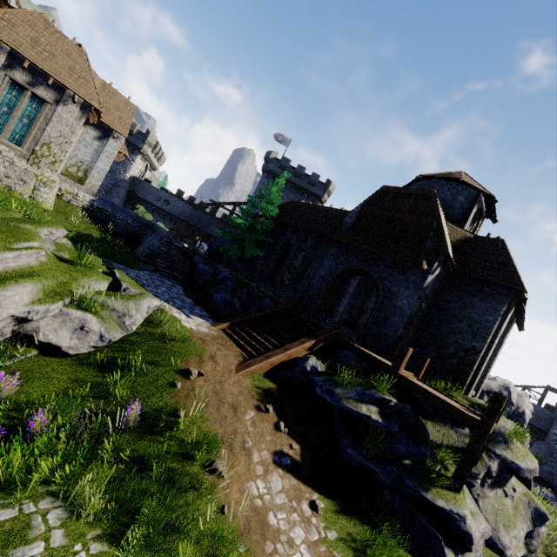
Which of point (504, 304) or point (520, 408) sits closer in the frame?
point (504, 304)

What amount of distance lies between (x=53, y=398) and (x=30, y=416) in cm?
45

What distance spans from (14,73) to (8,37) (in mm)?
1724

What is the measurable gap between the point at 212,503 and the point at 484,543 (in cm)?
997

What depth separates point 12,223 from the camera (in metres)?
8.28

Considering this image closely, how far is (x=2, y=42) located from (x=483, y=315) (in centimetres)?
3053

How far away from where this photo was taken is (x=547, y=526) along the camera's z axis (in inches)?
558

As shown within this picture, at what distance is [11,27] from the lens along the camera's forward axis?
53.6 ft

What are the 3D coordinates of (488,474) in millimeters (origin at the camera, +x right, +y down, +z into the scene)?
(8036, 7504, 10648)

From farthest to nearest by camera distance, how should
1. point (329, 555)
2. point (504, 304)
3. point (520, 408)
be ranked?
point (520, 408)
point (504, 304)
point (329, 555)

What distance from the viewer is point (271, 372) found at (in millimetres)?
10203

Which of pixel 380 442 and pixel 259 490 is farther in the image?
pixel 380 442

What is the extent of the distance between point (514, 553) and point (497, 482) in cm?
206

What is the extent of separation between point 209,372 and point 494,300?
14225 millimetres

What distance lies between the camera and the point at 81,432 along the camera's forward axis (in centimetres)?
596

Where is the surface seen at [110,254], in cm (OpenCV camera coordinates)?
(-941, -134, 1565)

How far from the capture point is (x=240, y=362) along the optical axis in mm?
9875

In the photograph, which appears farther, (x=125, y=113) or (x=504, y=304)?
(x=125, y=113)

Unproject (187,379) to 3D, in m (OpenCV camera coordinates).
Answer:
(-2.63, 2.93, 8.04)

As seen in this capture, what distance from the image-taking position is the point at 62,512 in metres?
4.41

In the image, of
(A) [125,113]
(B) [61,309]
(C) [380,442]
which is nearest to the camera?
(B) [61,309]

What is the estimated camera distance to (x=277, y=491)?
22.7 ft

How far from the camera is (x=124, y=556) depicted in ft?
14.2
